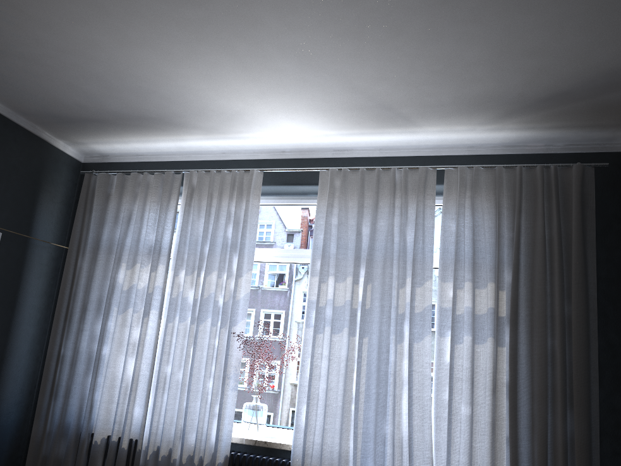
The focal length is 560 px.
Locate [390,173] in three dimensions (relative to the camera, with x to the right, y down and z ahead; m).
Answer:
(0.57, -0.42, 3.97)

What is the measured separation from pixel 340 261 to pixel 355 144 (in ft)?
3.02

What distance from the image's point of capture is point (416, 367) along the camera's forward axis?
3.51m

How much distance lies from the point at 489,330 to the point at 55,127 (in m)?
3.56

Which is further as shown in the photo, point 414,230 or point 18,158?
point 18,158

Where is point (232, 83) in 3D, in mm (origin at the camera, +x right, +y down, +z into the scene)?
(-479, -924, 3470)

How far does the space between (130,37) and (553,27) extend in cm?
218

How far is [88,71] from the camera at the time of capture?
11.5 ft

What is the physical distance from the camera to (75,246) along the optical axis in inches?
178

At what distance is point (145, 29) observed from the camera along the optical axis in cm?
301

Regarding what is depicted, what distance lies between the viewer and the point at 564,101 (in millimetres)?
3326

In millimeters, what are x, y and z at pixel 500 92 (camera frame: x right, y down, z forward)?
(1104, -818, 3291)

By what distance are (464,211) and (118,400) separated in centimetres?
280

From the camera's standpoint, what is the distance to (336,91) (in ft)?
11.3

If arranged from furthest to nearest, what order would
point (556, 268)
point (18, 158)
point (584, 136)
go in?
point (18, 158) → point (584, 136) → point (556, 268)

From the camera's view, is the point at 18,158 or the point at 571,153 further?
the point at 18,158

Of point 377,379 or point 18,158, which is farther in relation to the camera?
point 18,158

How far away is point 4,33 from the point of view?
3.17m

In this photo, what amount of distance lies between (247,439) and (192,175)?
201 cm

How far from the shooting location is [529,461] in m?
3.26

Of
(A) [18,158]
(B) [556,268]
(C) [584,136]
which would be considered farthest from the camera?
(A) [18,158]

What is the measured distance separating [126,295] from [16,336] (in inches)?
35.6

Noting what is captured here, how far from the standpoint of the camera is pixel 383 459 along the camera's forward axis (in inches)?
134
